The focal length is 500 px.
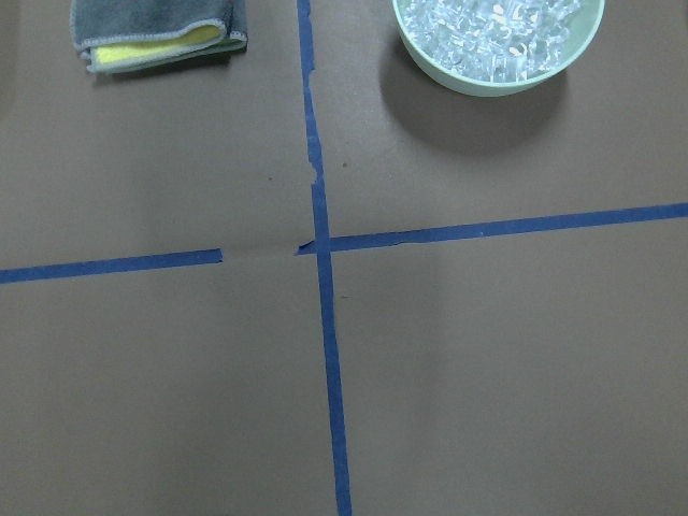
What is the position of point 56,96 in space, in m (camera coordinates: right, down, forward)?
(-0.215, -0.119, 0.369)

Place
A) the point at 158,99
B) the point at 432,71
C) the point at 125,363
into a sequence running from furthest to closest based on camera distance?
the point at 158,99
the point at 125,363
the point at 432,71

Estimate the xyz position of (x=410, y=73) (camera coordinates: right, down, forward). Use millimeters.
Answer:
(48, -134, 365)

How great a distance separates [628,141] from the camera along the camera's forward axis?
355 mm

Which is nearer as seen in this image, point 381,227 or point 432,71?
point 432,71

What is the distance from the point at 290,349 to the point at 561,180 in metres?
0.23

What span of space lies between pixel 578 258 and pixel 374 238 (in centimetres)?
14.3

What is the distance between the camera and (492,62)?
0.34m

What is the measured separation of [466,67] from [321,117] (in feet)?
0.35

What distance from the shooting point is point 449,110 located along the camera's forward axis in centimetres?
36.1

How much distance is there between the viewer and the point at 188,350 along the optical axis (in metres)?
0.34

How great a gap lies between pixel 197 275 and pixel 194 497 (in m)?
0.15

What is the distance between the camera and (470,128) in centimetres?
35.9

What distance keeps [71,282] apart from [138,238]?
2.20 inches

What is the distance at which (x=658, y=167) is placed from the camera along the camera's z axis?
0.35 metres

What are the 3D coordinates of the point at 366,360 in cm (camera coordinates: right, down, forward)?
(1.4, 7.2, 34.1)

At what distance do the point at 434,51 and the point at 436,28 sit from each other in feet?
0.05

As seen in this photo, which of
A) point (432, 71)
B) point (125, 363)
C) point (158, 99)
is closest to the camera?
point (432, 71)

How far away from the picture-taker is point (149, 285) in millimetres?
350

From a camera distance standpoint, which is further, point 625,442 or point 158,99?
point 158,99

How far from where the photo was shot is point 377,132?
1.182 ft

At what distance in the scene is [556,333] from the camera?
340mm

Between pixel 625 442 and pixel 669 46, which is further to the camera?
pixel 669 46
